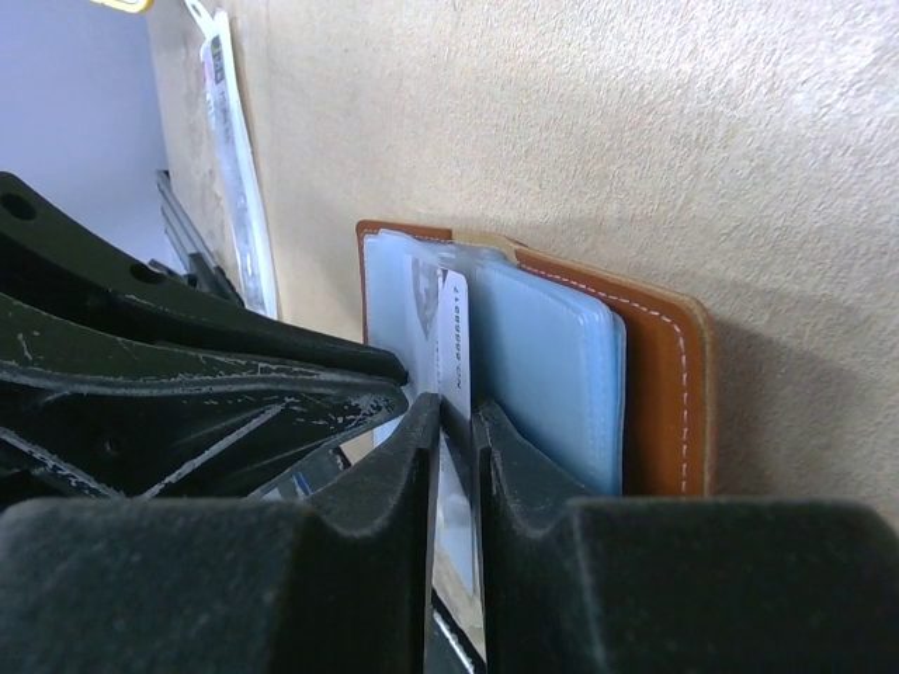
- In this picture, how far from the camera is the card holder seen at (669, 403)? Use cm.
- 9.1 cm
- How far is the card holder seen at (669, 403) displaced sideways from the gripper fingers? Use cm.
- 3.6 cm right
